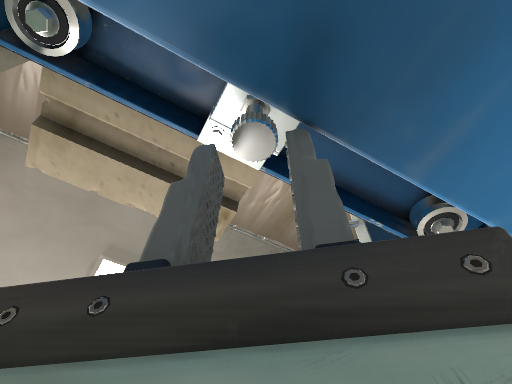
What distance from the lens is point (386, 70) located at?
0.126 m

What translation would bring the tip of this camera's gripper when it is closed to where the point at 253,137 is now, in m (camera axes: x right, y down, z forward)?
(0.000, -0.009, 0.001)

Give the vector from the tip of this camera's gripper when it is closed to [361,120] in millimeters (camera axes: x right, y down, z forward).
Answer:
(47, -14, -13)

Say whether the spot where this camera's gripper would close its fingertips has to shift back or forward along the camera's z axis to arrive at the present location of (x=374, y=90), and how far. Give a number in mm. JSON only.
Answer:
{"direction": "back", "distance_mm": 21}

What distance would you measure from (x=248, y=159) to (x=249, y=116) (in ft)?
0.069

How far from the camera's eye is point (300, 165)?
0.382 feet

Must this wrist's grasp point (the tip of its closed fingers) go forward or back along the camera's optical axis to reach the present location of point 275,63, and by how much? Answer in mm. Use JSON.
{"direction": "back", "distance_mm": 26}

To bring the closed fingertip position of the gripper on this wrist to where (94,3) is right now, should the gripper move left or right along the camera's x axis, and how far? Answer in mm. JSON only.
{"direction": "left", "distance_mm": 56}

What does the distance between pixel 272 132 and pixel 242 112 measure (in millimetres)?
43

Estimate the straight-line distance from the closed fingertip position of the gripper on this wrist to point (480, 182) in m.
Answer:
0.111

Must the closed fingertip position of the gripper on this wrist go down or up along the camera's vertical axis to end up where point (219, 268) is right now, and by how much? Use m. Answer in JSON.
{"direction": "down", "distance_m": 0.033}

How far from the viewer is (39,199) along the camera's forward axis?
266.9cm

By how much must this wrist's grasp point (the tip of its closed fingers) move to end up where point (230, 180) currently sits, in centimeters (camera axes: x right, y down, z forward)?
(-2.4, 0.6, 17.1)

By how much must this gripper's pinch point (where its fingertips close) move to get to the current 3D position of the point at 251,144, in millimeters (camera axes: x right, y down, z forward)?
(-1, -6, 3)

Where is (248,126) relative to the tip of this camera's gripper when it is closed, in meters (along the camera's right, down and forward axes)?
(-0.002, -0.013, -0.002)

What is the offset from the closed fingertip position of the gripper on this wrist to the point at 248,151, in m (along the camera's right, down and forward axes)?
(-0.003, -0.003, 0.005)

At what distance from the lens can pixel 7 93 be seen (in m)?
2.587

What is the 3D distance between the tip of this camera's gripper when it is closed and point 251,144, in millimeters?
7

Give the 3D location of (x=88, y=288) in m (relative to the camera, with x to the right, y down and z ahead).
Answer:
(-0.036, 0.021, 0.069)

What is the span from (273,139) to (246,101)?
0.137ft
